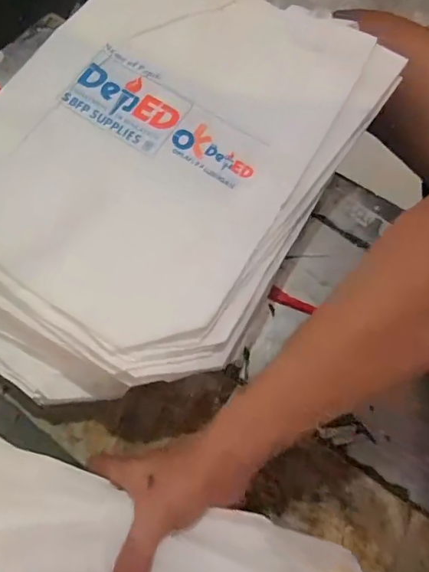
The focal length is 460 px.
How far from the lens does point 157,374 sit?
0.408 meters

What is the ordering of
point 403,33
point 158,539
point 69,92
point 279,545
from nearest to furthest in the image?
point 158,539 → point 279,545 → point 69,92 → point 403,33

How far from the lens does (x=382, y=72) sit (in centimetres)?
49.7

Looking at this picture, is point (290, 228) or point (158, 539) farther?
point (290, 228)

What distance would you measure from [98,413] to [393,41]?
21.63 inches

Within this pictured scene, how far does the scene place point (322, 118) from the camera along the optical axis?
49.8cm

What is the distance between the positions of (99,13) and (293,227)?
1.082 feet

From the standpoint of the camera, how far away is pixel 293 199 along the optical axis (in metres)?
0.482

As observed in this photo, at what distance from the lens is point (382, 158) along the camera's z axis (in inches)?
25.22

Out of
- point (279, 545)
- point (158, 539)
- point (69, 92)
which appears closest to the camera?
point (158, 539)

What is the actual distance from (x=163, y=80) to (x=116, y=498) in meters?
0.397

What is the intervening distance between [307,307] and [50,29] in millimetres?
536

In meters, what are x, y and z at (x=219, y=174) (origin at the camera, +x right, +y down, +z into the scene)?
(0.004, -0.120, 0.469)

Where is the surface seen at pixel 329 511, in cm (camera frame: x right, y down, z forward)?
(10.0, 19.6, 53.6)

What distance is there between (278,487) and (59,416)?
0.743ft

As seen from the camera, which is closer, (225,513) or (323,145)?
(225,513)

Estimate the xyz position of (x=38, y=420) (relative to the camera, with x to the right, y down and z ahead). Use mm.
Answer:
(-183, 127, 500)

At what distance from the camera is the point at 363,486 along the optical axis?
21.41 inches

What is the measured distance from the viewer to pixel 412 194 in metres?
0.654

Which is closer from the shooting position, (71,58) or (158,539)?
(158,539)

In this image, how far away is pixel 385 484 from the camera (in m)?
0.546

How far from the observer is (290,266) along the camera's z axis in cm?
59.0

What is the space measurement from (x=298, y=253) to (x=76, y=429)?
31.9 cm
